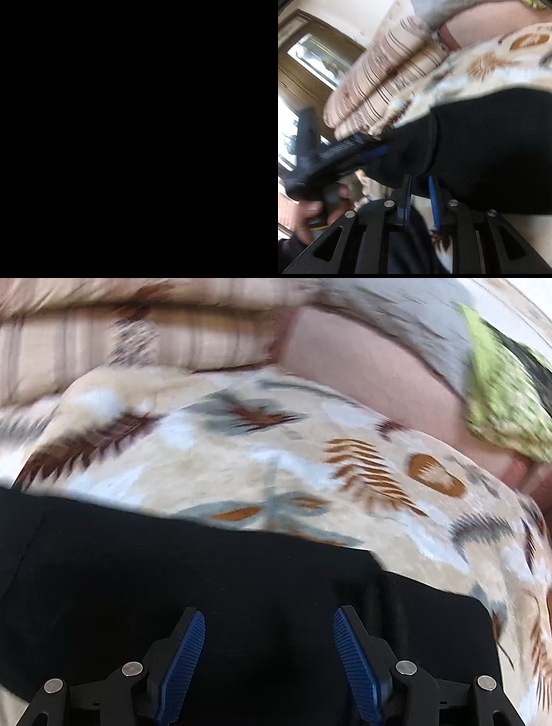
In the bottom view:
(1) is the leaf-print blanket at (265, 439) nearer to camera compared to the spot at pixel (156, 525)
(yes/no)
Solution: no
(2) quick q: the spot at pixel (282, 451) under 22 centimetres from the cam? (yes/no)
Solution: no
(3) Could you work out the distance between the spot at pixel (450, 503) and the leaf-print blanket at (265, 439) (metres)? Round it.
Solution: 0.30 metres
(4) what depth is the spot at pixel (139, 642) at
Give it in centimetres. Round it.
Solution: 13 centimetres
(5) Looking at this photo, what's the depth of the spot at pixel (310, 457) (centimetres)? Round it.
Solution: 33 centimetres
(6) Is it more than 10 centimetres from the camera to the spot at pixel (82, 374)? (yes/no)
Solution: yes
